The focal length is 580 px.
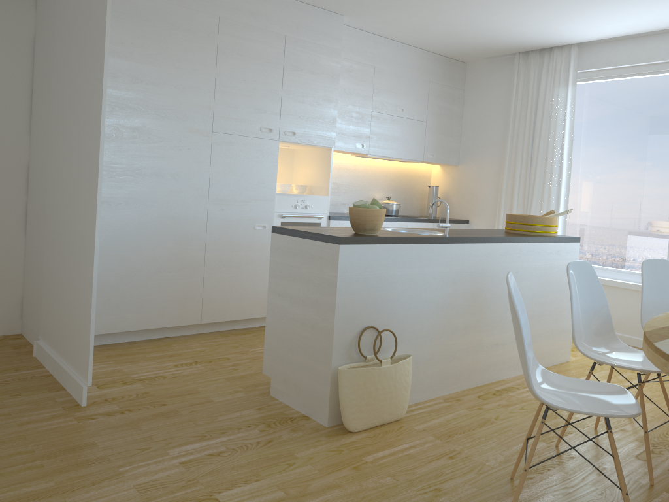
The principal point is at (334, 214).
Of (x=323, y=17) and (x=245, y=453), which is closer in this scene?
(x=245, y=453)

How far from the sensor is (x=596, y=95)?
545 centimetres

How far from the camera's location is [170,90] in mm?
4089

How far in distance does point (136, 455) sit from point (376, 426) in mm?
1156

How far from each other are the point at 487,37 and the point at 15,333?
15.3 ft

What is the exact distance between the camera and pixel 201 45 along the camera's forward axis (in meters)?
4.22

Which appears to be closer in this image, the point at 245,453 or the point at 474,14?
the point at 245,453

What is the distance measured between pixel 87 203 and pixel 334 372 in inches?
60.5

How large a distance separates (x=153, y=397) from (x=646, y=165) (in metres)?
4.44

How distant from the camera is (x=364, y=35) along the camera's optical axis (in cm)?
548

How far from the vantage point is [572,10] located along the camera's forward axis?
4.52m

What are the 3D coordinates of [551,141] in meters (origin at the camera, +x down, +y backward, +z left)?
(-0.71, -5.59, -2.10)

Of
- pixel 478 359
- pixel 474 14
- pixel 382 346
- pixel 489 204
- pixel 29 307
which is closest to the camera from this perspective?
pixel 382 346

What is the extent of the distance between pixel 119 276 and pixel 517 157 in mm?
3977

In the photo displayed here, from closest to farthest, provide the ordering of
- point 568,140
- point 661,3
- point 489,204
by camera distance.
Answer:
point 661,3
point 568,140
point 489,204

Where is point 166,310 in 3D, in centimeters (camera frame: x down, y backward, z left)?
(69, -419, 122)

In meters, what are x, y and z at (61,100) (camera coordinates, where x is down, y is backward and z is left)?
(-0.67, -3.42, 1.61)

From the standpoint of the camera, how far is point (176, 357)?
383 centimetres

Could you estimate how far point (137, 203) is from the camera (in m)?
4.00

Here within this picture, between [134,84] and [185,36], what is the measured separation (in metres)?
0.53

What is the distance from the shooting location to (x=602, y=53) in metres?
5.32

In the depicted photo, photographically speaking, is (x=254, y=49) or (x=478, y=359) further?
(x=254, y=49)

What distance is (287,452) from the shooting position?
257 cm
